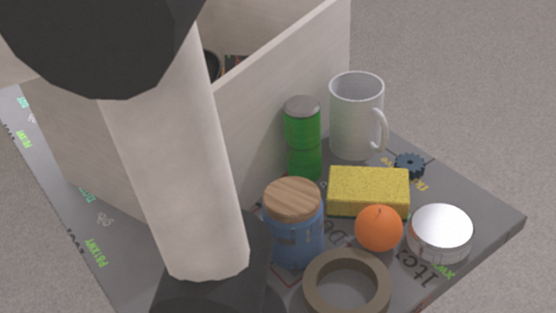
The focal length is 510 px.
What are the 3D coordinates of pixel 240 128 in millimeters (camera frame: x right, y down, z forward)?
(-49, -36, 673)

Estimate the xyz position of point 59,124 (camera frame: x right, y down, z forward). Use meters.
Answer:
(-0.305, -0.044, 0.728)

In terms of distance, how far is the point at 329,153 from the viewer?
2.768 ft

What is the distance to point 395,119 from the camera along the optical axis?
195.4cm

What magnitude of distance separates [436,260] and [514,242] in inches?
37.54

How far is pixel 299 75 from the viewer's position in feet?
2.48

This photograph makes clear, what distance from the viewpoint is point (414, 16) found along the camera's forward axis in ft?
8.49

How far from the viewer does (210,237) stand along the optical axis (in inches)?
17.02

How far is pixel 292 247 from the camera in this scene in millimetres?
633

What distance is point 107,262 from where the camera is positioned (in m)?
0.70

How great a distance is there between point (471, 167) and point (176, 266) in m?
1.47

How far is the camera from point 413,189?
767mm

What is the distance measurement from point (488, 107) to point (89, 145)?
65.42 inches

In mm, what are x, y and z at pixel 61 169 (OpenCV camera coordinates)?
(-343, 21, 826)

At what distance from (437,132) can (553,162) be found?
0.40 meters

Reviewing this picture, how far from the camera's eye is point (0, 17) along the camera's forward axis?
0.29 meters
